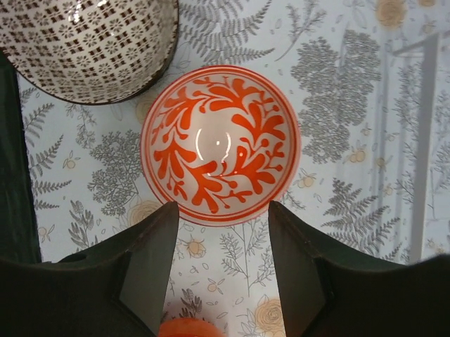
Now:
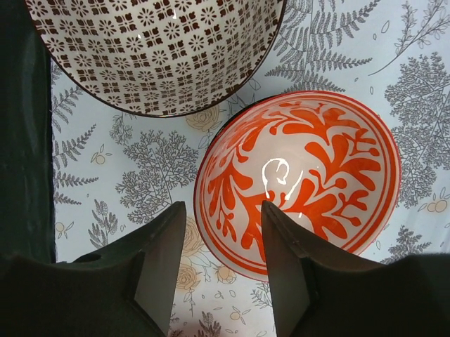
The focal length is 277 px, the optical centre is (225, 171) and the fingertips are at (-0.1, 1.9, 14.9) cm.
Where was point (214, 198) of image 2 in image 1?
[162, 167]
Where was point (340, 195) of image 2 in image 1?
[266, 152]
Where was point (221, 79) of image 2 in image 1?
[142, 76]
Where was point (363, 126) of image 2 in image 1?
[260, 89]
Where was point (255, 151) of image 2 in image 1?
[192, 129]
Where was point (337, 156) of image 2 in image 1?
[257, 122]
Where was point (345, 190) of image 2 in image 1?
[269, 147]
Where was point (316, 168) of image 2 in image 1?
[244, 135]
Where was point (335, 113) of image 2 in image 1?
[239, 83]
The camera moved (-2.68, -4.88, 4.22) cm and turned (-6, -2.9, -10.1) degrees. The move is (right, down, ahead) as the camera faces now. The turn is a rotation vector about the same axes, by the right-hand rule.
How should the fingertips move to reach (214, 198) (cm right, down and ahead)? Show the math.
Match in image 1: (162, 167)
Lens distortion: small
With the camera's turn undone = (162, 167) rotated by (6, 2.9, 10.1) degrees = (180, 128)
Shift in y = 128 - 198 = -70 px
Pixels from centre = 128 - 171 = -43 px
Depth = (focal length * move down - pixels from centre * move ahead) / shift = (277 * (-4.88) - (-43) * 4.22) / (-70) = (-1351.76 - (-181.46)) / (-70) = -1170.3 / (-70) = 16.7 cm
Right of the camera = (x - centre x) * depth / focal length = (214 - 225) * 16.7 / 277 = -0.7 cm
Down from the camera = (y - centre y) * depth / focal length = (198 - 171) * 16.7 / 277 = 1.6 cm
From the fingertips = (right, down, depth) - fingertips = (-0.7, 1.6, 16.7) - (-0.1, 1.9, 14.9) = (-0.6, -0.3, 1.8) cm
Is that point where the fingertips would close? maybe
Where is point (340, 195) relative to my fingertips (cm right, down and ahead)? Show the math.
Match in image 1: (266, 152)
Lens distortion: small
With the camera's turn undone = (266, 152) rotated by (6, 2.9, 10.1) degrees = (286, 131)
Shift in y = 131 - 195 = -64 px
Pixels from centre = 131 - 171 = -40 px
Depth = (focal length * move down - pixels from centre * move ahead) / shift = (277 * (-4.88) - (-40) * 4.22) / (-64) = (-1351.76 - (-168.8)) / (-64) = -1182.96 / (-64) = 18.5 cm
Right of the camera = (x - centre x) * depth / focal length = (340 - 225) * 18.5 / 277 = 7.7 cm
Down from the camera = (y - centre y) * depth / focal length = (195 - 171) * 18.5 / 277 = 1.6 cm
From the fingertips = (right, down, depth) - fingertips = (7.7, 1.6, 18.5) - (-0.1, 1.9, 14.9) = (7.8, -0.3, 3.6) cm
Is that point where the fingertips would close? no
